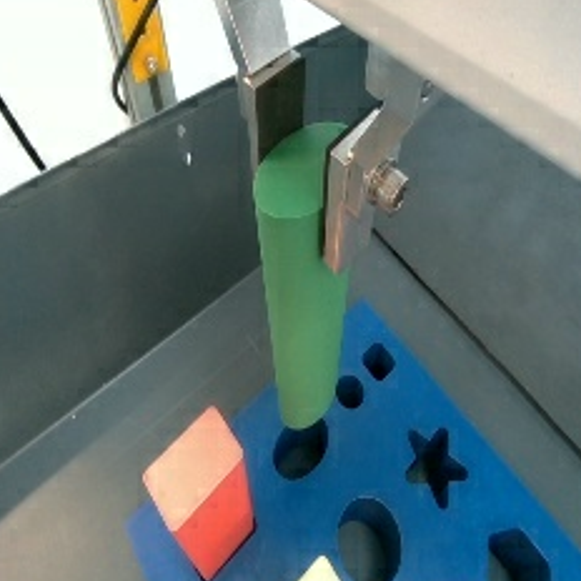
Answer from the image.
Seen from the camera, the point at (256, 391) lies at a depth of 0.36 m.
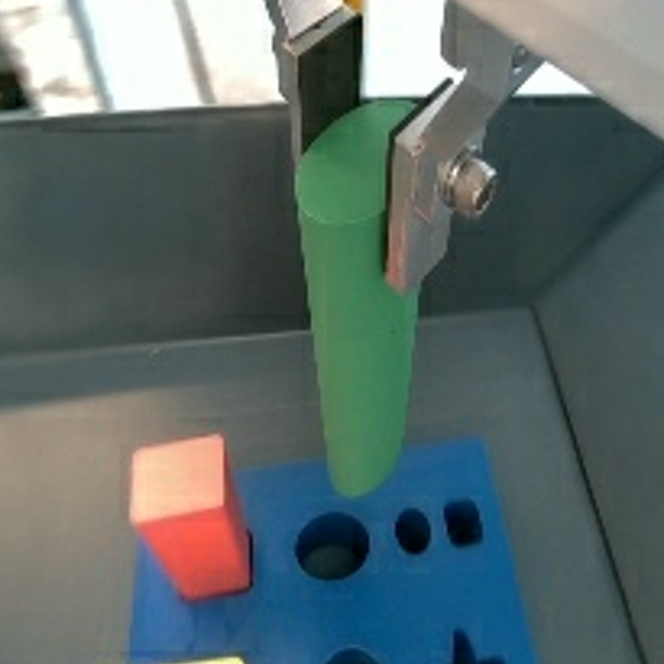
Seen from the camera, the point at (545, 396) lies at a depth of 0.42 m.
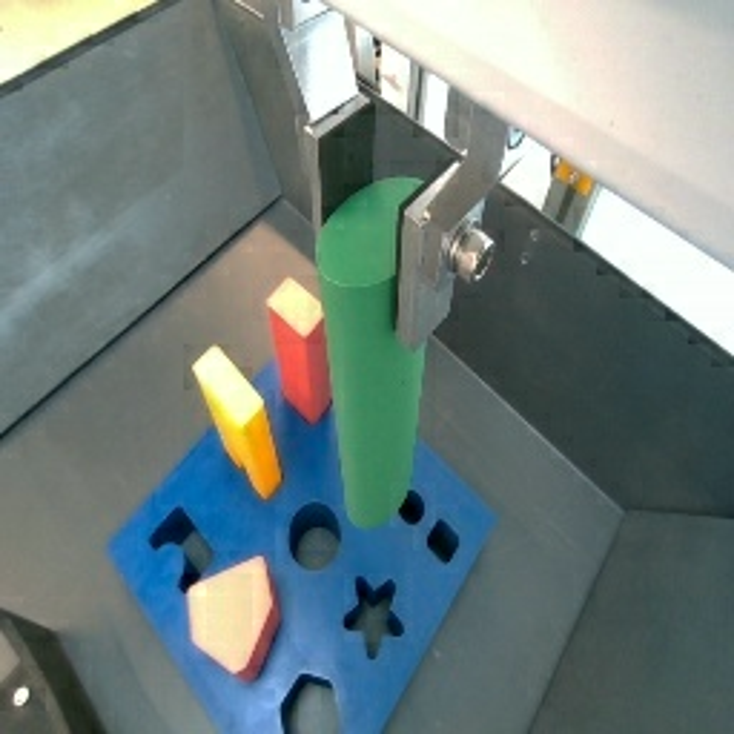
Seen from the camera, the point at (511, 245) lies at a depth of 0.42 m.
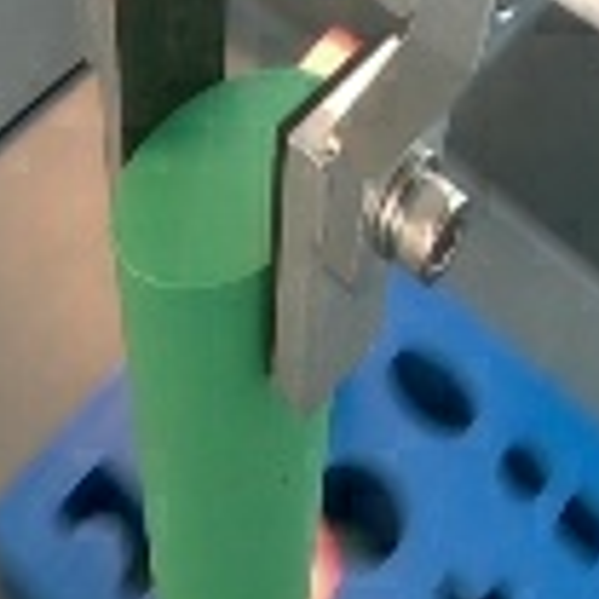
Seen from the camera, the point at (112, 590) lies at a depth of 0.37 m.
